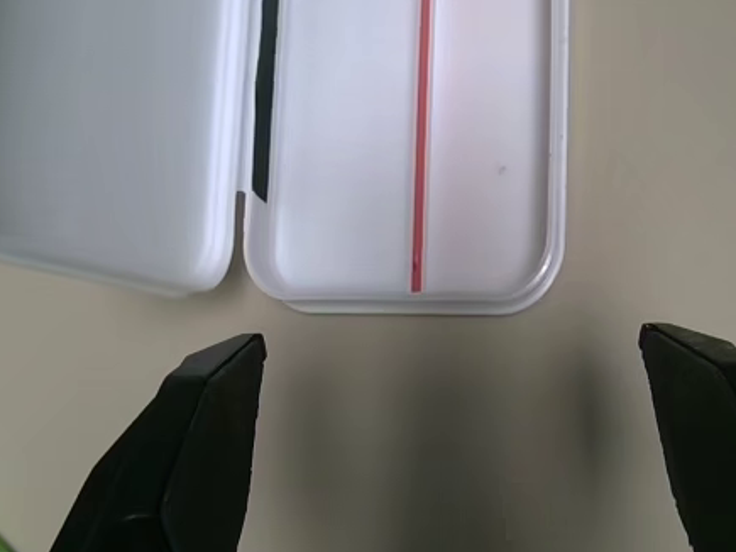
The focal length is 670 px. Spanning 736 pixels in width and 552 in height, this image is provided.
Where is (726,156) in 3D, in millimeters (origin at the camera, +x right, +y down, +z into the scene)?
(91, -30, 167)

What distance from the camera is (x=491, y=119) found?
0.602 ft

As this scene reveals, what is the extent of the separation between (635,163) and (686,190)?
15mm

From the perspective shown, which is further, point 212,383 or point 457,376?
point 457,376

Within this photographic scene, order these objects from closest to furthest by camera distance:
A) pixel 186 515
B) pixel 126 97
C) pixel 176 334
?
1. pixel 186 515
2. pixel 126 97
3. pixel 176 334

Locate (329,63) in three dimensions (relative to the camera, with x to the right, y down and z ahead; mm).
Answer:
(-11, -61, 199)

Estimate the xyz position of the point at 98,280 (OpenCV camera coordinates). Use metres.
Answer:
(-0.060, 0.001, 0.154)

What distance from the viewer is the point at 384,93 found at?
0.19 metres

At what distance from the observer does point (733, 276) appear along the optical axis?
0.524ft

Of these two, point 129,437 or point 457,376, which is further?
point 457,376

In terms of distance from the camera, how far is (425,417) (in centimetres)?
17.4

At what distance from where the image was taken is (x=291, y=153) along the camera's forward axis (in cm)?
19.7

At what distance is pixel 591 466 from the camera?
0.524 ft

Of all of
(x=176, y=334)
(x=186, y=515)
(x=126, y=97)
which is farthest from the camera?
(x=176, y=334)

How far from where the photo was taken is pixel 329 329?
186mm

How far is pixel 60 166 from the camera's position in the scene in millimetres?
141

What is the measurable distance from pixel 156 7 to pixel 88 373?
0.11 meters

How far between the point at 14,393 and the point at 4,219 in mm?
105

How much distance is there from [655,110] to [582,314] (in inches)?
2.26

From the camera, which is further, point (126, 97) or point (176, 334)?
point (176, 334)

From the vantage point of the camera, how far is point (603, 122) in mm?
178

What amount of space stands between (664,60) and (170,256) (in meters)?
0.14

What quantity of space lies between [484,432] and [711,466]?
0.08 meters
